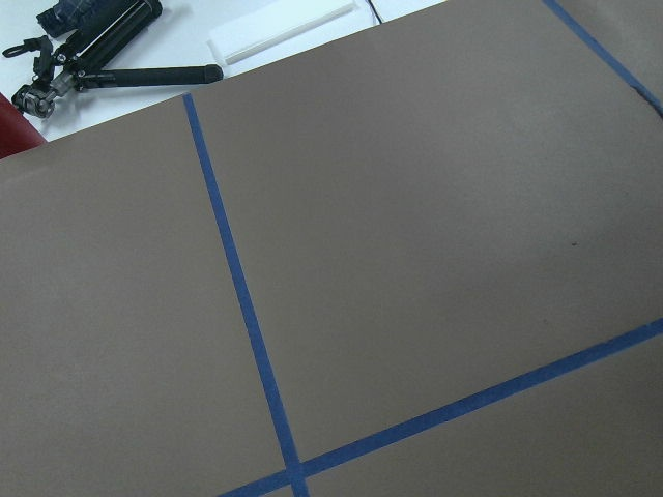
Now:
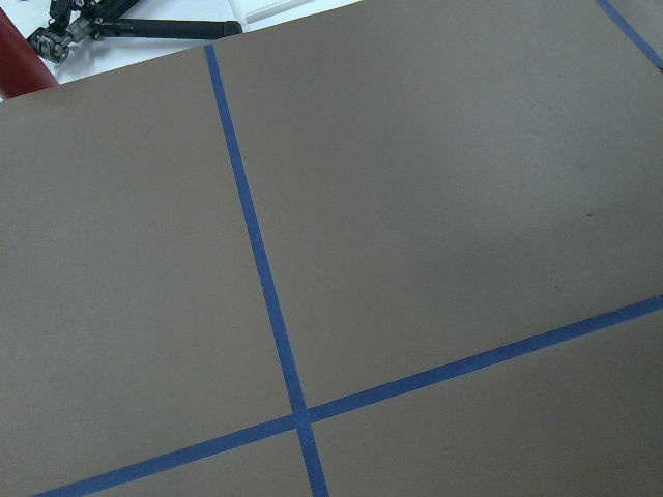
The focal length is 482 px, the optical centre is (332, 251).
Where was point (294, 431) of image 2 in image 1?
[288, 487]
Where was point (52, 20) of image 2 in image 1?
[36, 76]
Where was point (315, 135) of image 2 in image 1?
[296, 178]
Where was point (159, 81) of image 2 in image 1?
[140, 134]
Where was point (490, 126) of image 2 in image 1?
[469, 159]
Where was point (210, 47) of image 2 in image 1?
[189, 97]
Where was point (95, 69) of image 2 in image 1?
[80, 123]
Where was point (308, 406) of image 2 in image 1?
[301, 460]
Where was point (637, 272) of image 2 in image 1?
[625, 300]
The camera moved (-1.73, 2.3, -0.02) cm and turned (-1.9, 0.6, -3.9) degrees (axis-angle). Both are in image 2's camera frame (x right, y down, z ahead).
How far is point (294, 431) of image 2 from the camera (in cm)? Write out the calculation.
Same point in image 1: (288, 487)
Lens distortion: small
Corrected for the turn = (288, 487) rotated by (1.9, -0.6, 3.9) degrees = (268, 464)
Shift in y = 464 - 431 = 33 px
Pixels from centre = 464 - 251 = 213 px
Depth = (focal length × move down - pixels from centre × move ahead) / shift = (482 × 2.3 - 213 × (-0.02)) / 33 = (1108.6 - (-4.26)) / 33 = 1112.86 / 33 = 33.7 cm
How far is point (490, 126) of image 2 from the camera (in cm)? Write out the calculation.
Same point in image 1: (469, 159)
Lens distortion: small
Corrected for the turn = (469, 159) rotated by (1.9, -0.6, 3.9) degrees = (471, 152)
Shift in y = 152 - 126 = 26 px
Pixels from centre = 152 - 251 = -99 px
Depth = (focal length × move down - pixels from centre × move ahead) / shift = (482 × 2.3 - (-99) × (-0.02)) / 26 = (1108.6 - 1.98) / 26 = 1106.62 / 26 = 42.6 cm
